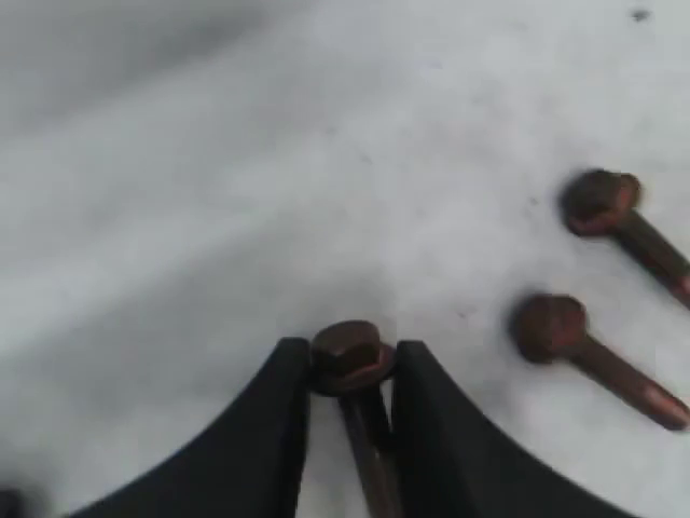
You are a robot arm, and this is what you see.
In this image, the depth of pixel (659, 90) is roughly 15.4 cm.
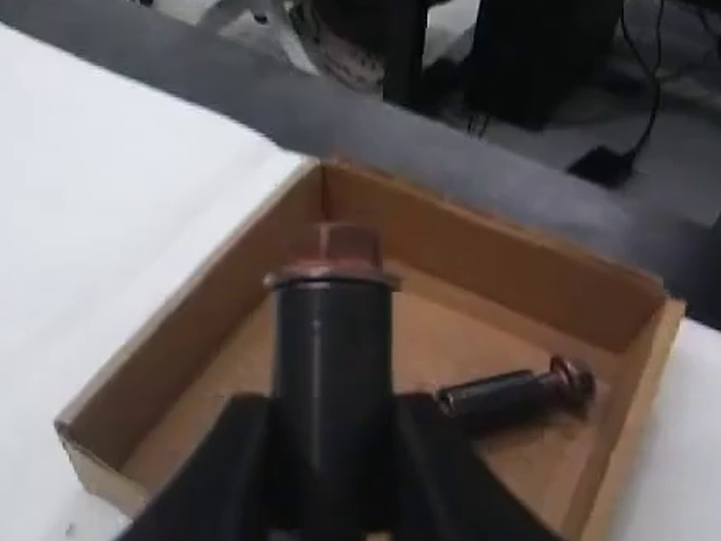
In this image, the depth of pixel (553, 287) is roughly 38.5 cm.
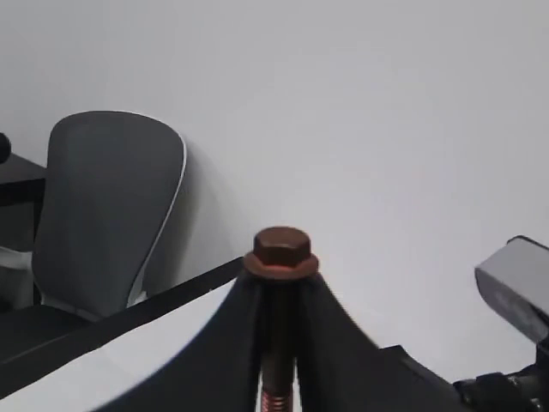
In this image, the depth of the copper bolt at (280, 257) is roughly 10.1 cm.
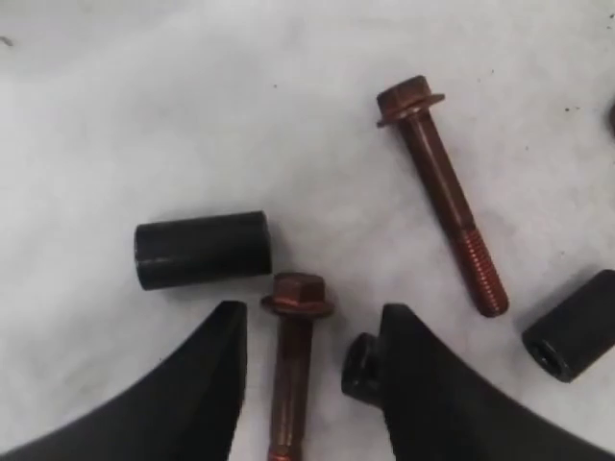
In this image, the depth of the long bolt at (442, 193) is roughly 14.0 cm.
